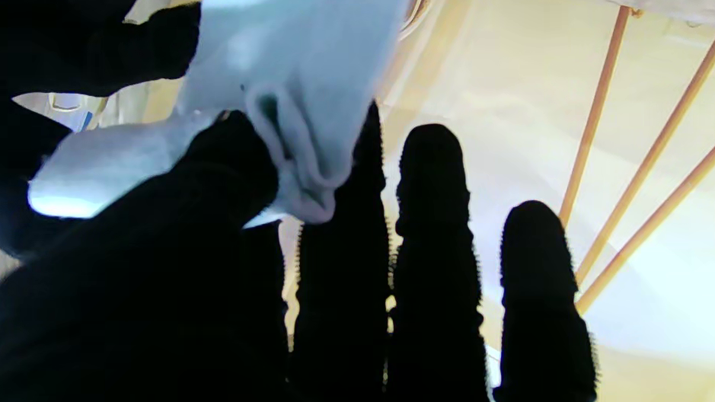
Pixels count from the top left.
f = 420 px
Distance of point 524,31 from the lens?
Looks like 0.558 m.
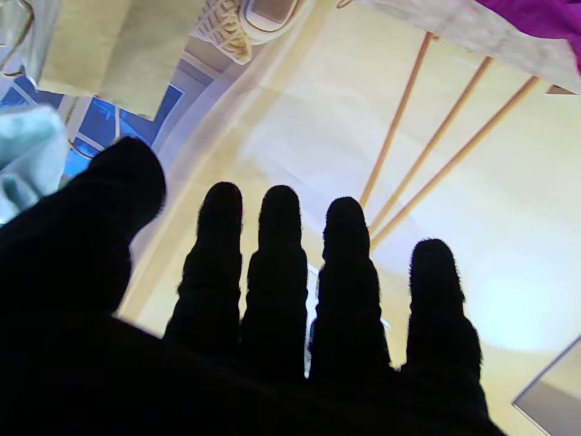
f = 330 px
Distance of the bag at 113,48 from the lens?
Looks like 0.255 m.
